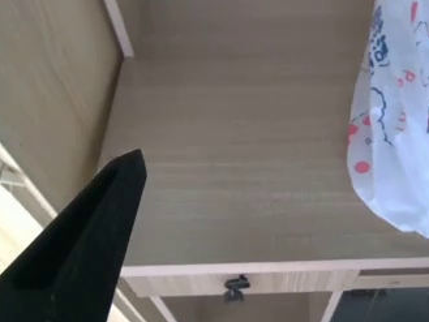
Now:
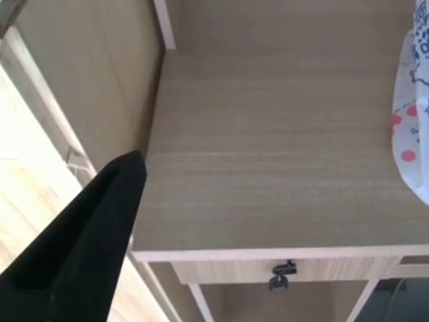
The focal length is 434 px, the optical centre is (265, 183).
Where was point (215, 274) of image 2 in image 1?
[172, 287]
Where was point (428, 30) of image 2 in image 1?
[382, 37]
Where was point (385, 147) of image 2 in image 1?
[342, 158]
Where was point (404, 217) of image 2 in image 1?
[358, 229]
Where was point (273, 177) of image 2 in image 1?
[225, 189]
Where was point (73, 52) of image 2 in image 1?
[2, 66]
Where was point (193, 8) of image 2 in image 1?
[155, 13]
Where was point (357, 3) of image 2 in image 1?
[323, 7]
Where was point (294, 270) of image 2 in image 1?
[247, 284]
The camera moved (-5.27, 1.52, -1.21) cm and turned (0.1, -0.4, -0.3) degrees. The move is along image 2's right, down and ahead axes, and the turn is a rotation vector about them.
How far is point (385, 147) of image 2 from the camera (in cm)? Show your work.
Same point in image 1: (342, 158)
Lens distortion: small
With the camera's turn undone = (342, 158) rotated by (-0.1, 0.4, 0.3) degrees = (345, 159)
Disparity in x = 345 - 385 = -40 px
Pixels from centre = 345 - 265 = 80 px
Depth = (focal length * move right - pixels from centre * move ahead) / disparity = (434 * (-5.27) - 80 * (-1.21)) / (-40) = (-2287.18 - (-96.8)) / (-40) = -2190.38 / (-40) = 54.8 cm
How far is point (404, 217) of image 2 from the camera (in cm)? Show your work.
Same point in image 1: (358, 229)
Lens distortion: small
With the camera's turn undone = (358, 229) rotated by (-0.1, 0.4, 0.3) degrees = (361, 230)
Disparity in x = 361 - 404 = -43 px
Pixels from centre = 361 - 265 = 96 px
Depth = (focal length * move right - pixels from centre * move ahead) / disparity = (434 * (-5.27) - 96 * (-1.21)) / (-43) = (-2287.18 - (-116.16)) / (-43) = -2171.02 / (-43) = 50.5 cm
